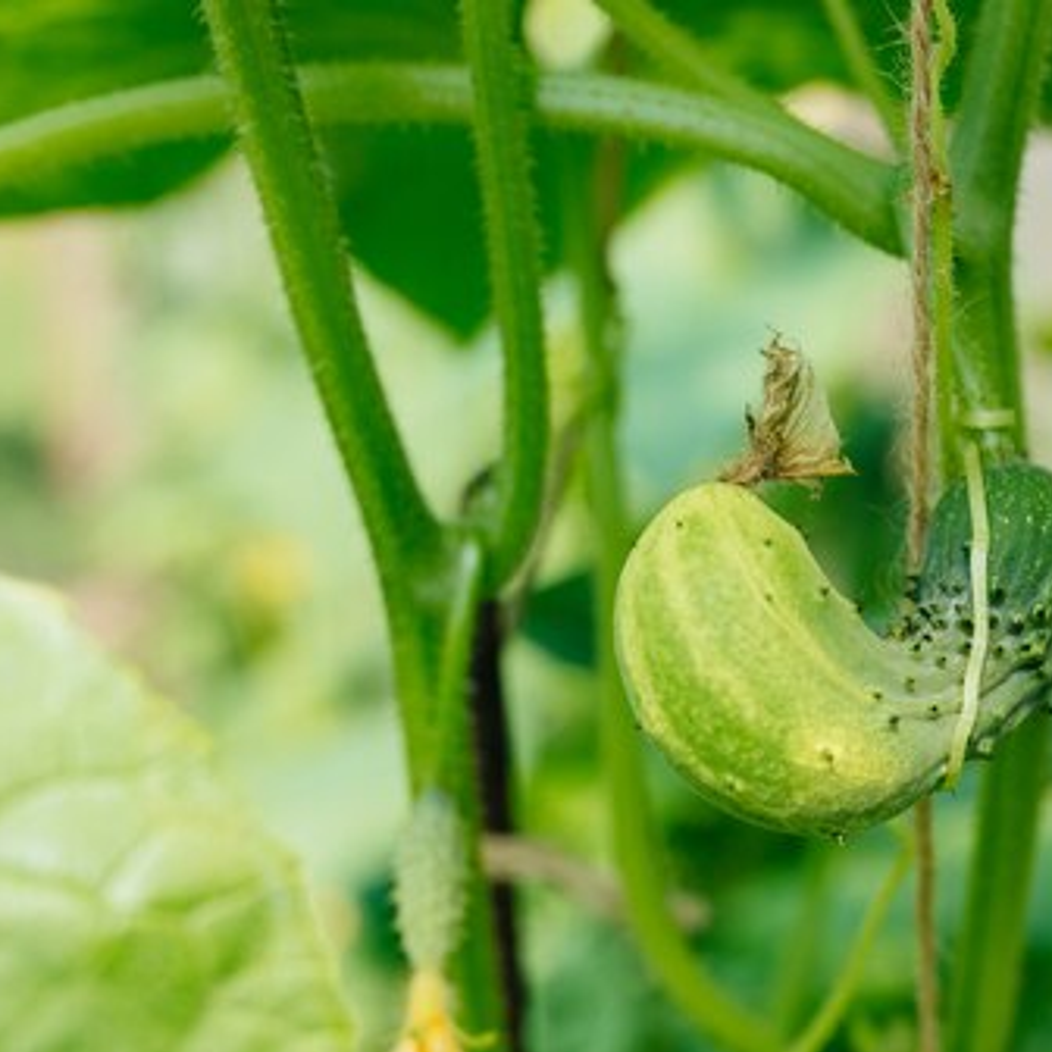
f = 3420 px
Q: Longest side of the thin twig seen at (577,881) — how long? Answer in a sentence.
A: The estimated length of the thin twig seen at (577,881) is 0.044 meters.
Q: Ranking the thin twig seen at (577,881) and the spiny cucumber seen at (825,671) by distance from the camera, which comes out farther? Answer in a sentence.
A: Of the thin twig seen at (577,881) and the spiny cucumber seen at (825,671), the camera is farther from the thin twig.
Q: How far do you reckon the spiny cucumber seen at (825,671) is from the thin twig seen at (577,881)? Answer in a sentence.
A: The Euclidean distance from the spiny cucumber seen at (825,671) to the thin twig seen at (577,881) measures 0.156 meters.
